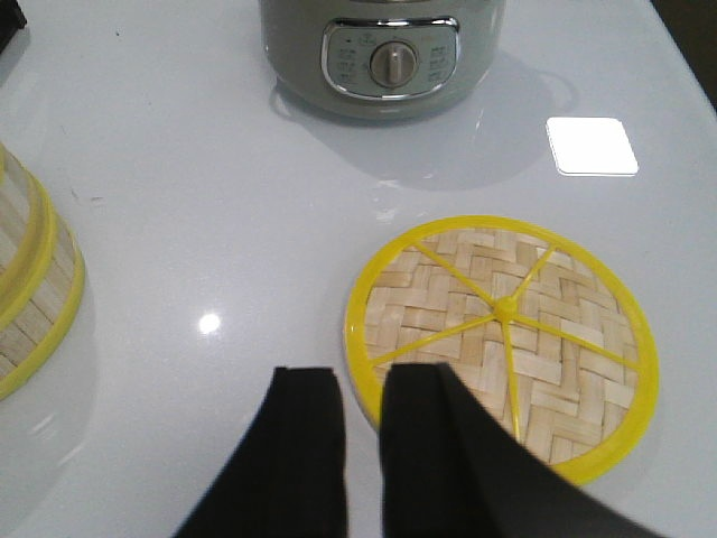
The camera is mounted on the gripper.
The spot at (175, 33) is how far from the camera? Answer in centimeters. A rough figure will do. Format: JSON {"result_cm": 65}
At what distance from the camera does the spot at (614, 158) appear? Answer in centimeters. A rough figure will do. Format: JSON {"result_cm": 53}
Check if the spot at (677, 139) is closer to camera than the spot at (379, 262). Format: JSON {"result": false}
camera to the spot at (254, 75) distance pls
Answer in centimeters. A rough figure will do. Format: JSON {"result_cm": 61}
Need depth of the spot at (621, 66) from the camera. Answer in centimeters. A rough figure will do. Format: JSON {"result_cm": 62}
